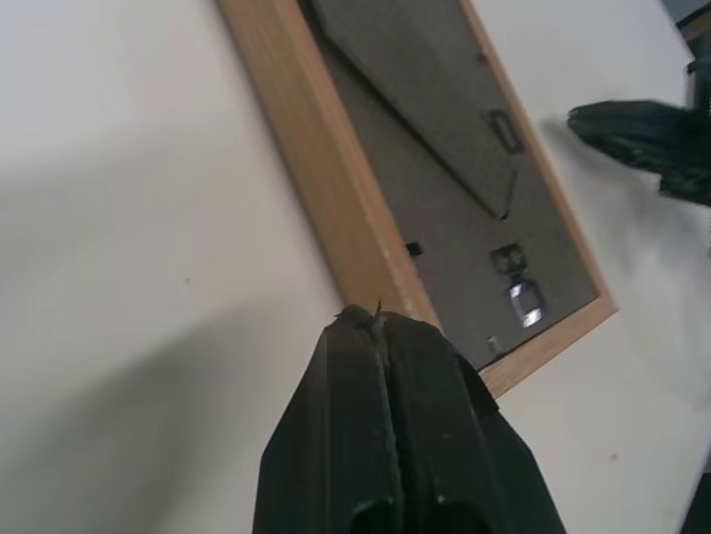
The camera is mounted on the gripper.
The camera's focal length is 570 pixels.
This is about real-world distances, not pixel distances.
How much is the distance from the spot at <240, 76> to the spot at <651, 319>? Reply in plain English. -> About 25.0 centimeters, straight-line.
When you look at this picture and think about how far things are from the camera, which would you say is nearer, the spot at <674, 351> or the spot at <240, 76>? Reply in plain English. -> The spot at <240, 76> is closest.
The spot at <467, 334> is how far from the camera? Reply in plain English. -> Approximately 16.6 centimeters.
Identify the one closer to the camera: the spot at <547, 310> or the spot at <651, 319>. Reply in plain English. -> the spot at <547, 310>
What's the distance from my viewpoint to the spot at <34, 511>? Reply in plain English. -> Maybe 10.1 centimeters.
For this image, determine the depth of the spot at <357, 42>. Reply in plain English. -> Estimated at 17.7 centimeters.
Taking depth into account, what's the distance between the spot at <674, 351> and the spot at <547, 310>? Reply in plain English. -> About 15.1 centimeters apart.
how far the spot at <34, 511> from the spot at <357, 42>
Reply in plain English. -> It's about 15.2 centimeters.
